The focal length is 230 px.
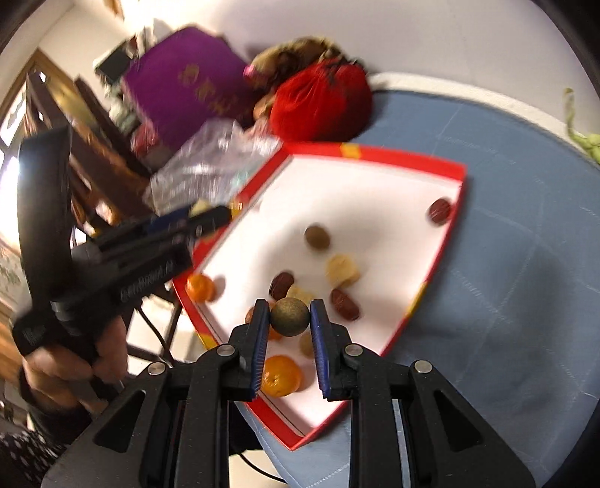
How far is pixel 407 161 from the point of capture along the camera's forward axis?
19.3 centimetres

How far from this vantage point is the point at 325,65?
0.246m

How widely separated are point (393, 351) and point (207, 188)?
0.364 meters

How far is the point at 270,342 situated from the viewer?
0.190 meters

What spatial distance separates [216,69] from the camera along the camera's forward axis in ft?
1.153

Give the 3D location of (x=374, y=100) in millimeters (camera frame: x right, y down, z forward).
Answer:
(133, -223, 288)

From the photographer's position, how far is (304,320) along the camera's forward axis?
0.114m

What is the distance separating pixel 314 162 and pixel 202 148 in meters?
0.232

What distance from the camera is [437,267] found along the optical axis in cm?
15.0

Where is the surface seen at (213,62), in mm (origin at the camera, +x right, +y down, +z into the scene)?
(-152, -371, 341)

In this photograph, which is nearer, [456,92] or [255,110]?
[456,92]

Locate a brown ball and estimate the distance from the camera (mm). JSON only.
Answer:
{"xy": [317, 237], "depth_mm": 201}

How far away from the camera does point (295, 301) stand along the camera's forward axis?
11.8 centimetres

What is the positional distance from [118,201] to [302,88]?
37.2 cm

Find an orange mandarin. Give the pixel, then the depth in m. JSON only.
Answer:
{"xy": [280, 376], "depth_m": 0.143}

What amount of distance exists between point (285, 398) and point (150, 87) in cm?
53.5

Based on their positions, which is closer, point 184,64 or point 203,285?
point 203,285

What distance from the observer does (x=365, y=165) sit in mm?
238

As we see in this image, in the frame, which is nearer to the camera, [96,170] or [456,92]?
[456,92]
